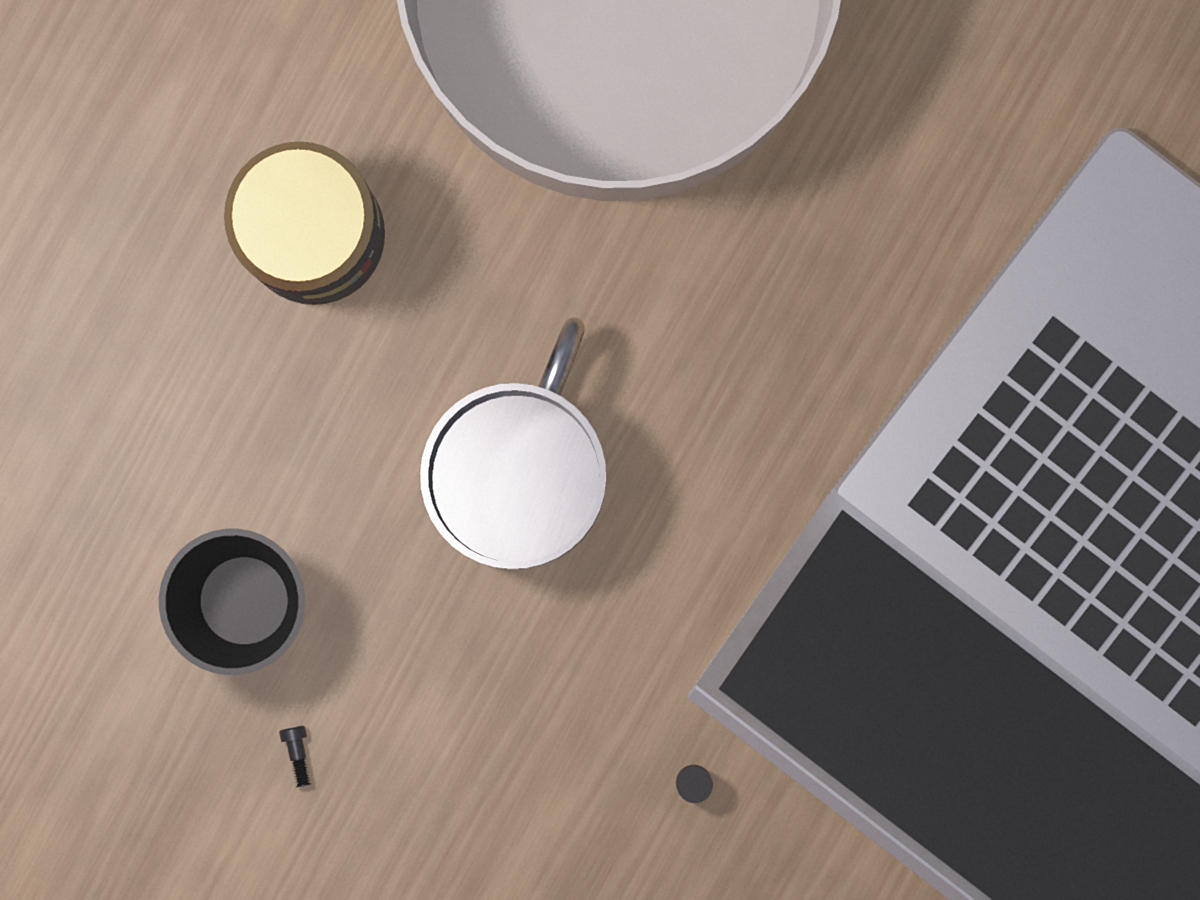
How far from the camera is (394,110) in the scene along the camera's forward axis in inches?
87.79

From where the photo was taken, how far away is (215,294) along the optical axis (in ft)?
7.308

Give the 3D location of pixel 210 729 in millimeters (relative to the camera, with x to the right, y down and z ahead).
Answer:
(-181, 130, 2223)

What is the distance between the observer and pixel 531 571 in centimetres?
222.4

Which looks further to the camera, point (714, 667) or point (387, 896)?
point (387, 896)

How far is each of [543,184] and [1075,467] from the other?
10.98 inches

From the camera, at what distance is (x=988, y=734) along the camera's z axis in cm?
213.7

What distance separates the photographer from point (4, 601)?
2224 millimetres

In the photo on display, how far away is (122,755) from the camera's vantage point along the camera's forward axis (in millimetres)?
2222

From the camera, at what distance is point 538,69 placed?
2.226m

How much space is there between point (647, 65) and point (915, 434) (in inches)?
8.37

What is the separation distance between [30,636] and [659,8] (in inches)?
16.30

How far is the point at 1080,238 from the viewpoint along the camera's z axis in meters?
2.216

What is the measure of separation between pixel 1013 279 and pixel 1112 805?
25.1cm

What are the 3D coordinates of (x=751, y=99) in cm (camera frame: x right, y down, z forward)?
(7.1, -16.3, 222.6)

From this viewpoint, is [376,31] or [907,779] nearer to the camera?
[907,779]
